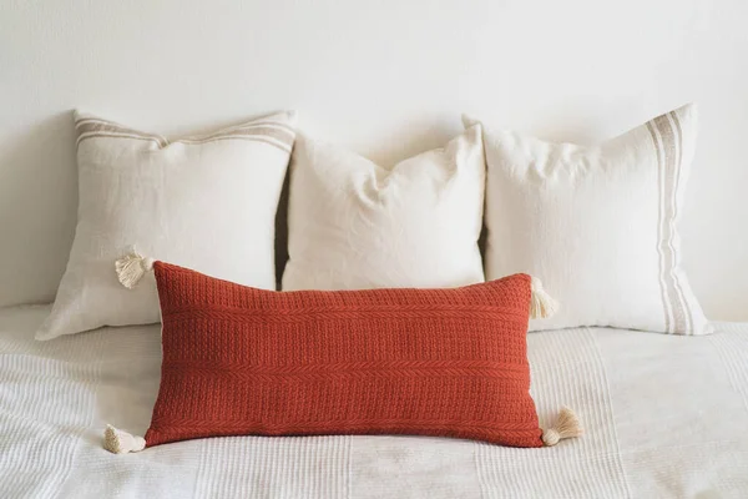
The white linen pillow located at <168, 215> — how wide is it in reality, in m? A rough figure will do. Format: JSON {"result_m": 0.5}
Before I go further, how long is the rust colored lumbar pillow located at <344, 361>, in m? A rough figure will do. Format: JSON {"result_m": 0.7}
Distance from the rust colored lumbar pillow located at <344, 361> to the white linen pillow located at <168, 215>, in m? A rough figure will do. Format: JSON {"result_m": 0.5}
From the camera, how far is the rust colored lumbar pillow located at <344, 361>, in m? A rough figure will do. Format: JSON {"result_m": 2.5}
